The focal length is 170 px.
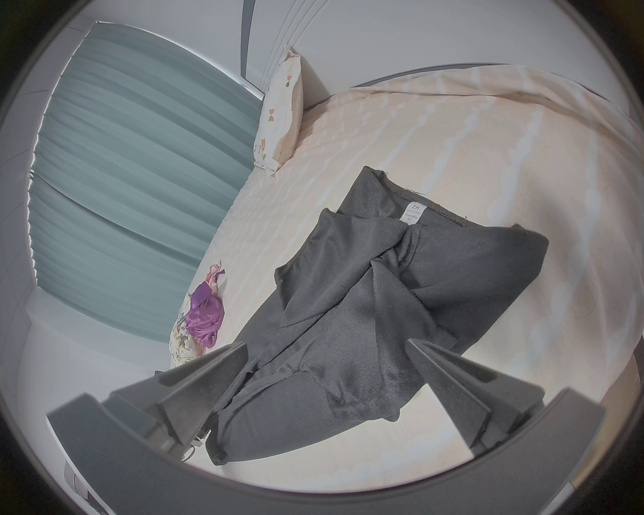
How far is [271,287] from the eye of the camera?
29.7cm

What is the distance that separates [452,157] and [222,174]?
1596 mm

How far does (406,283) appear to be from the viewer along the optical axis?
135 mm

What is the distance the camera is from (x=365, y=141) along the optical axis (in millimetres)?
274

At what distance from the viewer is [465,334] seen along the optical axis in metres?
0.089

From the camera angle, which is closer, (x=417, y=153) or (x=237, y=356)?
(x=237, y=356)

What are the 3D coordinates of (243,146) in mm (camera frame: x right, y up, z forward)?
(-644, 934, 1227)

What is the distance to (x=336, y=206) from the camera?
0.256 m

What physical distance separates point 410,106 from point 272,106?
45.8 cm

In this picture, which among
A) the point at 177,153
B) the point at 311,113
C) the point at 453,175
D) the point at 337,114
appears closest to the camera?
the point at 453,175

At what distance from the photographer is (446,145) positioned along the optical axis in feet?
0.506

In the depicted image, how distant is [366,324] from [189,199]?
1.699m

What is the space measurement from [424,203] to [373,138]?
18.9 cm

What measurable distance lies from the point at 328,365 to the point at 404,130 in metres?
0.326

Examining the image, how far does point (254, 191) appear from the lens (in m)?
0.691

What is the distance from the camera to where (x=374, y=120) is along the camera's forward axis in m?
0.282

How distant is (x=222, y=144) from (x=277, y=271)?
1491 mm

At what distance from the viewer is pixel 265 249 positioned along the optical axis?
0.373 meters

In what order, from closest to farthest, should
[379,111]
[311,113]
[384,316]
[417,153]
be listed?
[384,316]
[417,153]
[379,111]
[311,113]

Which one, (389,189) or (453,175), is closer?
(453,175)

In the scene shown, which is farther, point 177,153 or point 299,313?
point 177,153

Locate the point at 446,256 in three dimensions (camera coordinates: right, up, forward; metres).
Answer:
(0.097, 0.001, 0.116)

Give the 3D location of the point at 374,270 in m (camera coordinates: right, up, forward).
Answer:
(0.044, -0.010, 0.138)
